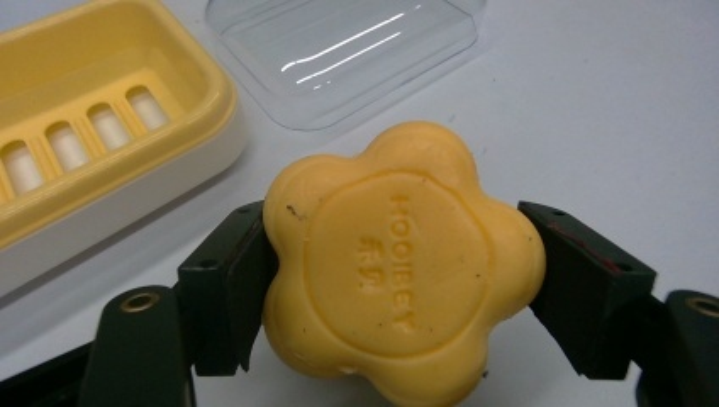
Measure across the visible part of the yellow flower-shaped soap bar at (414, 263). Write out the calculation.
Physical size ≈ 5.4 cm
Opposite edges: (280, 263), (543, 263)
Size in the image = 543 − 280 = 263 px
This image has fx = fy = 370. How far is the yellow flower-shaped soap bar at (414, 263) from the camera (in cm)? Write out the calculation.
Depth = focal length × physical size ÷ size in the image = 370 × 5.4 ÷ 263 = 7.6 cm
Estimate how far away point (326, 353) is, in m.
0.07
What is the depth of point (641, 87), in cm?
18.3
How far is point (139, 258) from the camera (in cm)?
13.6
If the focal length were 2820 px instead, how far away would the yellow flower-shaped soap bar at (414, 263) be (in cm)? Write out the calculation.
Depth = focal length × physical size ÷ size in the image = 2820 × 5.4 ÷ 263 = 57.9 cm
